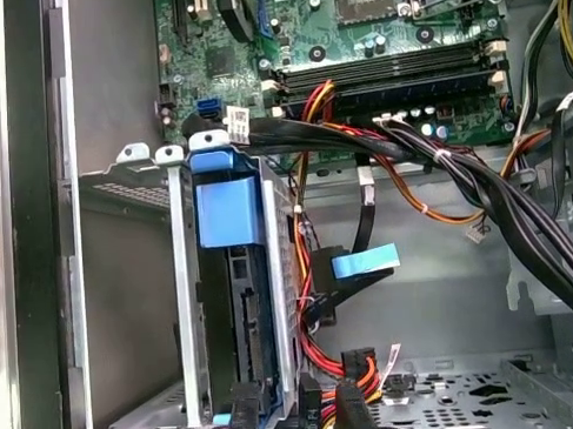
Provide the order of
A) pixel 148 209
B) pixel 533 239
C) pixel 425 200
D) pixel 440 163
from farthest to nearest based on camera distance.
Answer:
1. pixel 425 200
2. pixel 148 209
3. pixel 440 163
4. pixel 533 239

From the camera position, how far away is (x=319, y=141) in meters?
0.262

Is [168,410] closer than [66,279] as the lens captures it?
No

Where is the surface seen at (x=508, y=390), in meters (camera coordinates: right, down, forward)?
(0.124, 0.098, 0.262)

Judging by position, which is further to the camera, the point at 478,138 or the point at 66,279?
the point at 478,138

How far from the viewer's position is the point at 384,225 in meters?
0.333

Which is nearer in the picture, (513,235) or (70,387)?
(70,387)

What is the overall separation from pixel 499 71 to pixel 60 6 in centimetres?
24.9

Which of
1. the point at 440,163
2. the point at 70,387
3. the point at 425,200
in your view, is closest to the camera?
the point at 70,387

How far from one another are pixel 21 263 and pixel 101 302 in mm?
61

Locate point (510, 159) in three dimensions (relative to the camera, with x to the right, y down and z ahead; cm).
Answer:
(13.6, -3.4, 28.8)

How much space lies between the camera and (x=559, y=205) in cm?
22.9

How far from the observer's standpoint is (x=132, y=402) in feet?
0.809

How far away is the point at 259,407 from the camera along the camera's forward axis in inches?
5.70

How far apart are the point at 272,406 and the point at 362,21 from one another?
26.4 centimetres

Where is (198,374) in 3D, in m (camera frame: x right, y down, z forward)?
(-0.036, 0.065, 0.188)

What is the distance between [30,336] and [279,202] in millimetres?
121

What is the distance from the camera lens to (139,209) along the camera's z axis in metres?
0.292

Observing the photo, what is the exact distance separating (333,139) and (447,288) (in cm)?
13.9

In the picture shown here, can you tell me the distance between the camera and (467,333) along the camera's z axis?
31.8cm

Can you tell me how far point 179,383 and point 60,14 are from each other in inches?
8.21

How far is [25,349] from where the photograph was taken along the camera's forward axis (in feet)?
0.582

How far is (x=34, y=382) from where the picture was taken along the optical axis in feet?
0.577
